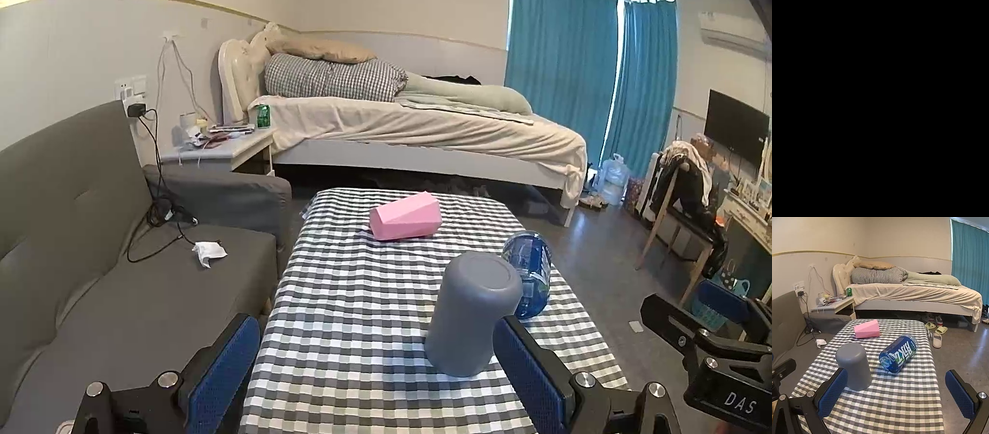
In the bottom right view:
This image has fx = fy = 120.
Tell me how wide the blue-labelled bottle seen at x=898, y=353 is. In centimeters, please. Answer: 6.1 cm.
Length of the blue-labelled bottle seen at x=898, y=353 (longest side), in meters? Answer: 0.122 m.
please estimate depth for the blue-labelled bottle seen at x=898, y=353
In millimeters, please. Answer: 286 mm.
